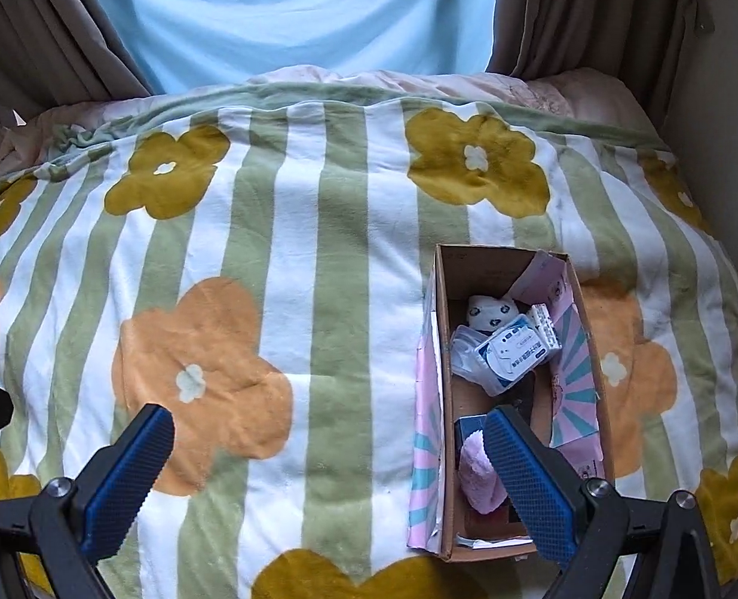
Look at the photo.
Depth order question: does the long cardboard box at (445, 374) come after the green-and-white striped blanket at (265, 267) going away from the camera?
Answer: No.
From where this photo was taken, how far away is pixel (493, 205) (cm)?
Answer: Somewhere near 49.2 centimetres.
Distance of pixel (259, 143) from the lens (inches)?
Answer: 22.4 inches or so.
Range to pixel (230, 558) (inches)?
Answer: Roughly 11.3 inches from the viewpoint.
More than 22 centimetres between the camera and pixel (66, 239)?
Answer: Yes.
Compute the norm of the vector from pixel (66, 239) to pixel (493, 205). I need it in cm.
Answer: It's about 70.5 centimetres.
